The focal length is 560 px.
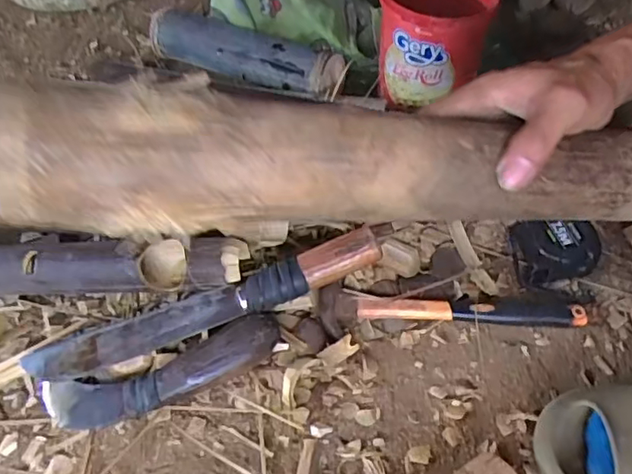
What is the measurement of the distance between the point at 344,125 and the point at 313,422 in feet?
1.039

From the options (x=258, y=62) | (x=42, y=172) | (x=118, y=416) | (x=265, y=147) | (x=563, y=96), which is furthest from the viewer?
(x=258, y=62)

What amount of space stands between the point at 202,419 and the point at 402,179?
0.330 meters

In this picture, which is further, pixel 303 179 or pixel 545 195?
pixel 545 195

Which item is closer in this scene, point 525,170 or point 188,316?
point 525,170

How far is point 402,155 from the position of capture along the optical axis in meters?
0.301

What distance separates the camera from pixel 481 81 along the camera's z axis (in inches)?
13.40

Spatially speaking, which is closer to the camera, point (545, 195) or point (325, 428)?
point (545, 195)

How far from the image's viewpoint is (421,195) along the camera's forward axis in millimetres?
309

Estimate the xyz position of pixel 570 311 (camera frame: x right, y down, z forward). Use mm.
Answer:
(251, 73, 538)

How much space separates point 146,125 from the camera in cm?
26.1

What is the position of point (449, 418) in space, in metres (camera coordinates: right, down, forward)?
(0.122, 0.164, 0.505)

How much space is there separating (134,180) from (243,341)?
283mm

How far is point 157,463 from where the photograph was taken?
1.649ft

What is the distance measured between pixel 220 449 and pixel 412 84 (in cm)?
47.5

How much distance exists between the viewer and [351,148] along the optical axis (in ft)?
0.954

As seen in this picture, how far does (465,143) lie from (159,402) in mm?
357

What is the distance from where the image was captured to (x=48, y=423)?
524 mm

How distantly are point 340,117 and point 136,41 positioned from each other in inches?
26.92

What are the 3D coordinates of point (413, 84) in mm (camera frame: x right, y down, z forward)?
(124, -193, 704)

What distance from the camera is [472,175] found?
31.0cm

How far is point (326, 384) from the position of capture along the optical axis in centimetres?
53.3

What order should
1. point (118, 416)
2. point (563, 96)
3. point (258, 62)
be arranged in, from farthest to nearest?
point (258, 62) → point (118, 416) → point (563, 96)
